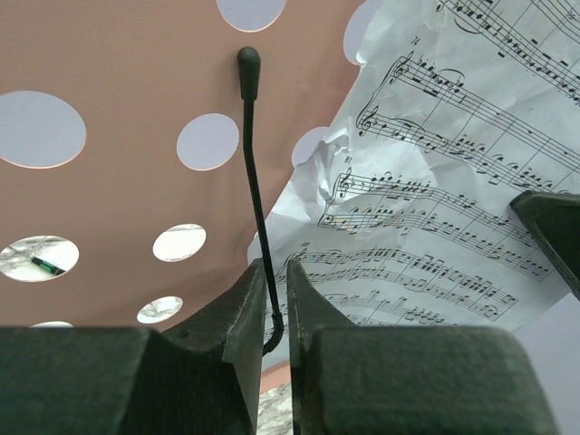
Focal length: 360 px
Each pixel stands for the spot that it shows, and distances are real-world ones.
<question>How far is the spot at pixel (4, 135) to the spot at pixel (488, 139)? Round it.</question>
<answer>approx 18 cm</answer>
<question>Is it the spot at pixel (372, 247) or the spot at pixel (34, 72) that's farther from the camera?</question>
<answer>I'd go with the spot at pixel (372, 247).</answer>
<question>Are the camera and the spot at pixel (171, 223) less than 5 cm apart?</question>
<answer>No.</answer>
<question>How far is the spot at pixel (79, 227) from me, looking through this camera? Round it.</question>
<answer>The depth is 10 cm.</answer>
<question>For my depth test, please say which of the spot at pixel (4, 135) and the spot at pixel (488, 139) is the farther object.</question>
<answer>I think the spot at pixel (488, 139).</answer>
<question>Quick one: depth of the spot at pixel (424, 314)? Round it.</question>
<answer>It's about 24 cm away.</answer>
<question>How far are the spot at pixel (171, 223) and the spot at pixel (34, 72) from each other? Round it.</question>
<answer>Straight line: 6 cm.</answer>
